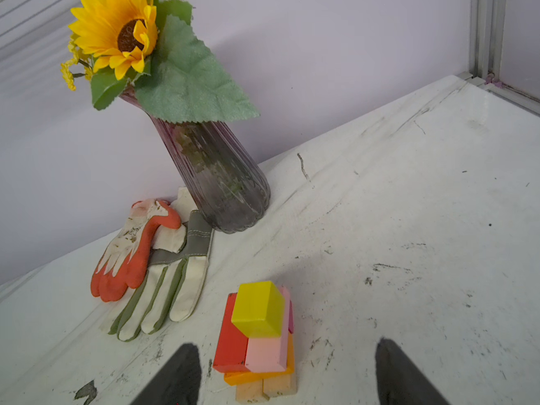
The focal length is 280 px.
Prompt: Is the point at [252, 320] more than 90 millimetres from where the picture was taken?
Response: yes

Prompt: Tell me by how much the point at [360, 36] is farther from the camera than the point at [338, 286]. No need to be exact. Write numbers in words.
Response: one hundred thirty-four millimetres

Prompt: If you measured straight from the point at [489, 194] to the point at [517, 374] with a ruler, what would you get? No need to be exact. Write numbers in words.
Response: one hundred fifty-eight millimetres

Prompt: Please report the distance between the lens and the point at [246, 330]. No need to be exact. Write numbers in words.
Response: two hundred seventeen millimetres

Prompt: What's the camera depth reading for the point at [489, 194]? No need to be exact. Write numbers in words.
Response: two hundred seventy-one millimetres

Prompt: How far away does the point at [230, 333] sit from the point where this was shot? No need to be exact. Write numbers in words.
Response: two hundred forty-one millimetres

